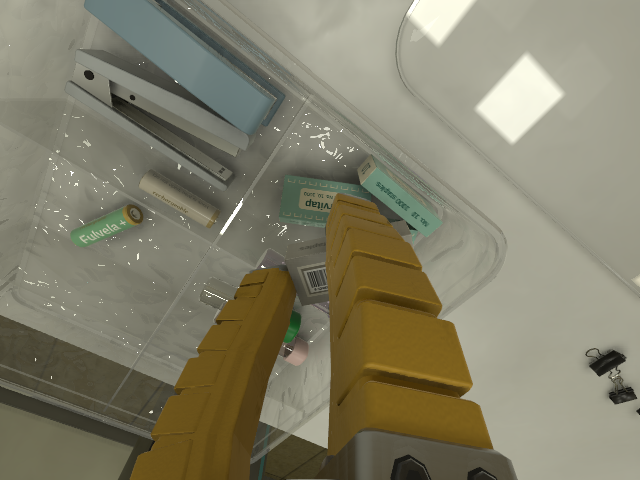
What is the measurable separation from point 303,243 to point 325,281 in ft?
0.065

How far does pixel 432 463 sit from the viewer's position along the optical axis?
0.035 m

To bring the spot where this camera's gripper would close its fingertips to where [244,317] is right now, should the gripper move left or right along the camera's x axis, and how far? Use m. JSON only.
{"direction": "left", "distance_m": 0.032}

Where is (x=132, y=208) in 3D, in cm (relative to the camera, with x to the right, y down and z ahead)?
(-12.5, -2.1, 20.8)

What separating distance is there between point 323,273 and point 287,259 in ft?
0.056

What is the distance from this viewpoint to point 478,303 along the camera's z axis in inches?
9.99

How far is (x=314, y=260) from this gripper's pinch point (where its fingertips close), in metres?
0.012

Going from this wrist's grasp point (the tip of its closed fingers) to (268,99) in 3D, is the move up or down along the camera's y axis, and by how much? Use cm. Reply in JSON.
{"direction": "up", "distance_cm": 8.0}

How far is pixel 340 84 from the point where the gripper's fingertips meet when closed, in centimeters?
10.8

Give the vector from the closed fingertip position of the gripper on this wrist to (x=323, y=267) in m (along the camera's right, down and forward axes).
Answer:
(-0.003, -0.003, -0.006)

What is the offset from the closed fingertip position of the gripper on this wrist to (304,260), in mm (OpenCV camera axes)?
(-11, -6, -7)

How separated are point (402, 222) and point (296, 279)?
5.3 cm

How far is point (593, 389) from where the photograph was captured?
12.04 inches

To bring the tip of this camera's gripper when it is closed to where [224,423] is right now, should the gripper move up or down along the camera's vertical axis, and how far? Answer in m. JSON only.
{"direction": "down", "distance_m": 0.034}

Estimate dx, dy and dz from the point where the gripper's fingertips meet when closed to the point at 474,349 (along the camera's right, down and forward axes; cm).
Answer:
(13.5, 8.4, 14.1)

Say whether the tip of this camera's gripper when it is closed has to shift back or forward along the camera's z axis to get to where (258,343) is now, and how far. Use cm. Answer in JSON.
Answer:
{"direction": "back", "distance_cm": 3.6}

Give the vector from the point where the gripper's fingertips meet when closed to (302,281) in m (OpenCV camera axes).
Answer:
(-0.012, 0.004, -0.001)

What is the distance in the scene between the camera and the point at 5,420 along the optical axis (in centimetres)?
148.7

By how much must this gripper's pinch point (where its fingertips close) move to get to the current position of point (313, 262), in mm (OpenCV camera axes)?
(-7, -5, -7)

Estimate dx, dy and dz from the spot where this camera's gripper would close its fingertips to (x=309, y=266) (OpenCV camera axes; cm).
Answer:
(-0.9, -0.3, -0.6)
